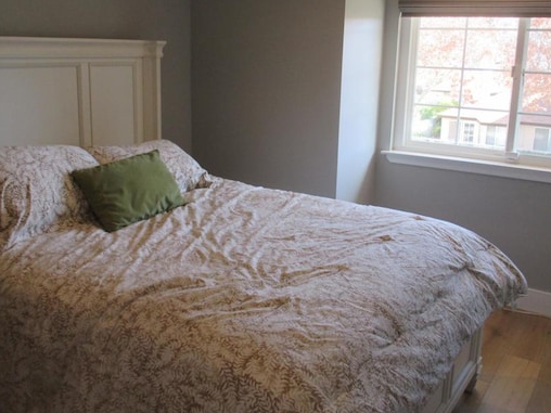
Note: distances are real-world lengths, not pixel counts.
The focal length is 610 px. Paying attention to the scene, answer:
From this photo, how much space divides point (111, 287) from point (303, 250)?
2.24 ft

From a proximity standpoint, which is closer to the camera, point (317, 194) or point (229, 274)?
point (229, 274)

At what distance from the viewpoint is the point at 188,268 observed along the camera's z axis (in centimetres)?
197

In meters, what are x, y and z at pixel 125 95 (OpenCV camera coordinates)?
(-0.80, -0.59, 3.21)

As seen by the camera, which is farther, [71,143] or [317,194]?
[317,194]

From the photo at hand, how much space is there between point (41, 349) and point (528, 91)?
2.81 metres

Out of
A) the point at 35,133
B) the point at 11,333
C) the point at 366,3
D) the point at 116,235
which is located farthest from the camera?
the point at 366,3

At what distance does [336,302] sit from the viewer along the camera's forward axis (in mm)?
1741

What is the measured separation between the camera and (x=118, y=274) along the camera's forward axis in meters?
1.90

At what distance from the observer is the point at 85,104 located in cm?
299

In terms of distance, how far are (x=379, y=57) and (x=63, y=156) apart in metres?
2.03

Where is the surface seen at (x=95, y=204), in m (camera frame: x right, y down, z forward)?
(-0.70, -0.01, 2.37)

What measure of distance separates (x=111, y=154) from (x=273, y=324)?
1413mm

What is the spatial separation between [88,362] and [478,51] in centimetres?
278

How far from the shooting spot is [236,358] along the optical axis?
1482mm

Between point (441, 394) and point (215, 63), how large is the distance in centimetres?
237

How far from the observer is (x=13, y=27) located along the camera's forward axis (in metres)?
2.71

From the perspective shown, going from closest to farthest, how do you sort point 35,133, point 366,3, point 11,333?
point 11,333
point 35,133
point 366,3

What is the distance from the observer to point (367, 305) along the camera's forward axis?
5.72 feet

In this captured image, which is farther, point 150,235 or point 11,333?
point 150,235

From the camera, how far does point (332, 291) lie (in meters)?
1.81

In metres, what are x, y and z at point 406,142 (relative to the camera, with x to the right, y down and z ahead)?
(0.82, -0.40, 3.80)

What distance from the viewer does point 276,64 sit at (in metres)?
3.52
